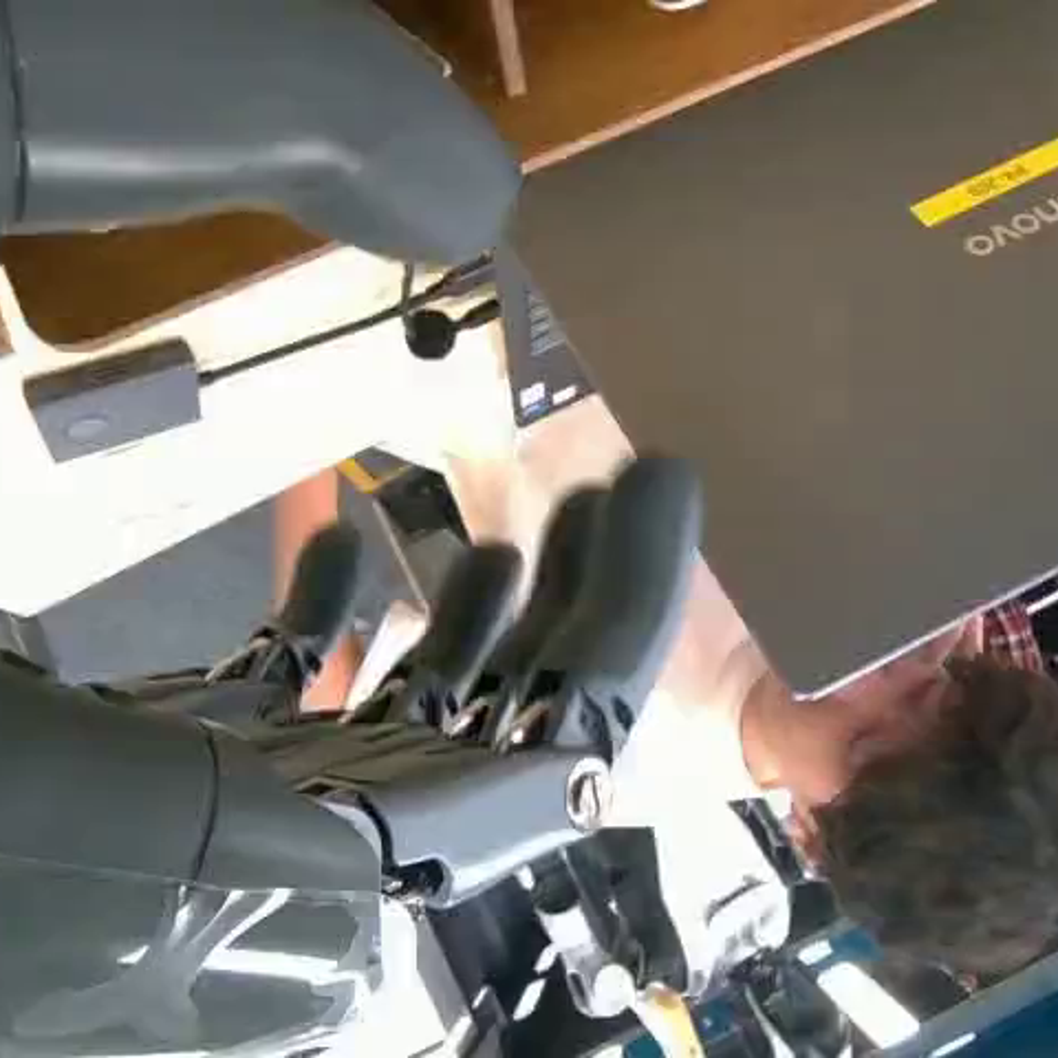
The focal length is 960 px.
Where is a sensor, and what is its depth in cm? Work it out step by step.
Position in the image: (109, 395)
Edge pixels: (36, 422), (200, 378)
Apparent span = sqrt((200 - 36)^2 + (422 - 378)^2) = 170 px
Actual span ≈ 6.8 cm
Depth = focal length * actual span / apparent span = 960 * 6.8 / 170 = 38.4 cm
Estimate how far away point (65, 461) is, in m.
0.430
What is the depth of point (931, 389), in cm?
34.4
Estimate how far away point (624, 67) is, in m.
0.189
